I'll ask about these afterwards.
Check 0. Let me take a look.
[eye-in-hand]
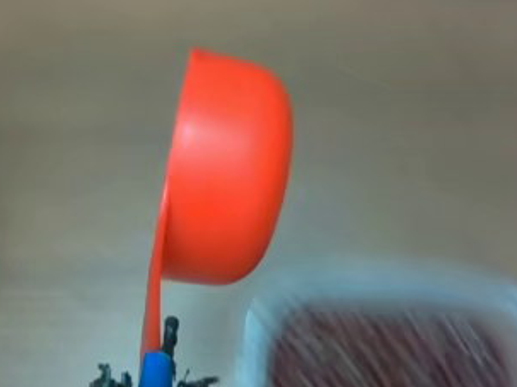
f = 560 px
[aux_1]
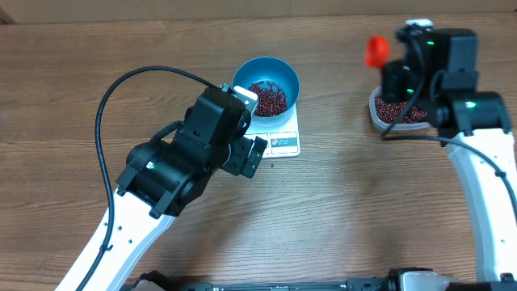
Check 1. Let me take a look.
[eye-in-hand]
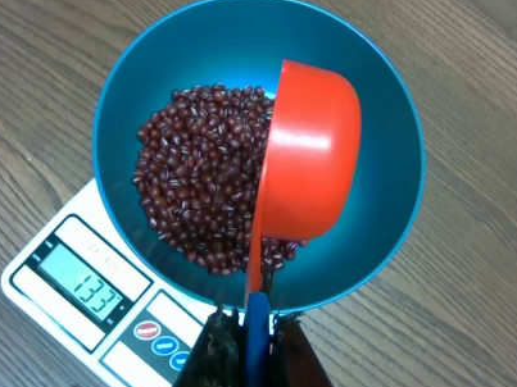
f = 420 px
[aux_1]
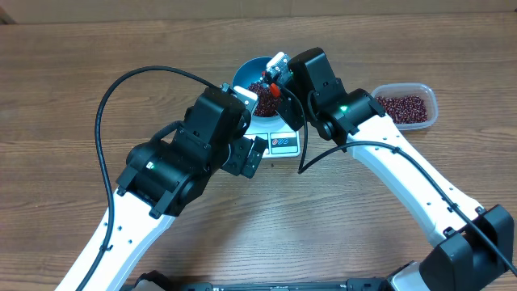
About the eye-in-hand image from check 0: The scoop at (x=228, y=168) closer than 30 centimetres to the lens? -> Yes.
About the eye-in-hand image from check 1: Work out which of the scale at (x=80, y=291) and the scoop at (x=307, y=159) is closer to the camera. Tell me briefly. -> The scoop.
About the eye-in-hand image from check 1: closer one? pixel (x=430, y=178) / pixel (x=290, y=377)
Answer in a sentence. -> The nearer one is pixel (x=290, y=377).
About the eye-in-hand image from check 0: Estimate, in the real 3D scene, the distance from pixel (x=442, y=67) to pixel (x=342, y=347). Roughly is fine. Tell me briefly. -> ~24 centimetres
